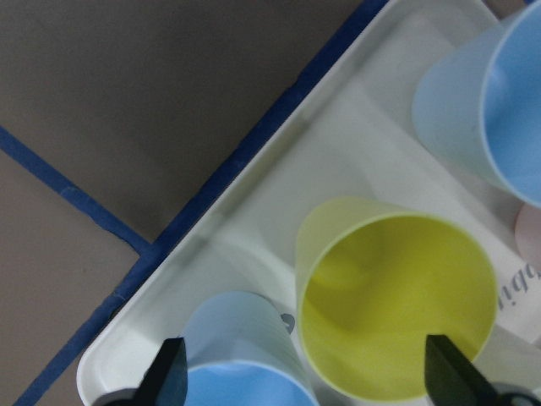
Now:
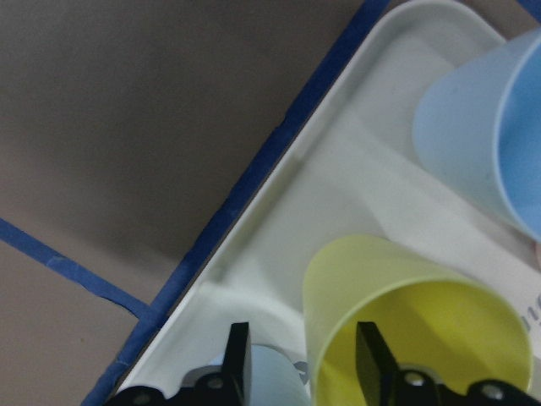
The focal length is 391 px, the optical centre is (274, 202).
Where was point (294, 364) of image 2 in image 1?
[281, 315]
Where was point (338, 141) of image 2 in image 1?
[343, 107]
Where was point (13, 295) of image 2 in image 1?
[25, 220]
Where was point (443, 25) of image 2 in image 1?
[450, 10]
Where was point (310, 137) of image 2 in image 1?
[318, 100]
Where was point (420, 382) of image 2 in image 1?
on the gripper
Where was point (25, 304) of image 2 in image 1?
[35, 230]
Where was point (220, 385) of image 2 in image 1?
on the gripper
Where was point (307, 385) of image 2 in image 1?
[292, 334]
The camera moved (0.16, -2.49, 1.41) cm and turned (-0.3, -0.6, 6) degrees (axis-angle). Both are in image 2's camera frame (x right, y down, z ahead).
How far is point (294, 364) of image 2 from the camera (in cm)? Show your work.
In image 1: (281, 315)
Lens distortion: small
Without the rotation = (281, 315) rotated by (0.3, 0.6, -6) degrees = (297, 311)
Parallax in y = 311 − 364 = -53 px
Pixels from centre = 311 − 202 = 109 px
Depth = (focal length × move down − pixels from centre × move ahead) / parallax = (391 × (-2.49) − 109 × 1.41) / (-53) = (-973.59 − 153.69) / (-53) = -1127.28 / (-53) = 21.3 cm
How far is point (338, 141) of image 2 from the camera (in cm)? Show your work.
In image 1: (343, 107)
Lens distortion: small
Without the rotation = (343, 107) rotated by (0.3, 0.6, -6) degrees = (337, 98)
Parallax in y = 98 − 141 = -43 px
Pixels from centre = 98 − 202 = -104 px
Depth = (focal length × move down − pixels from centre × move ahead) / parallax = (391 × (-2.49) − (-104) × 1.41) / (-43) = (-973.59 − (-146.64)) / (-43) = -826.95 / (-43) = 19.2 cm
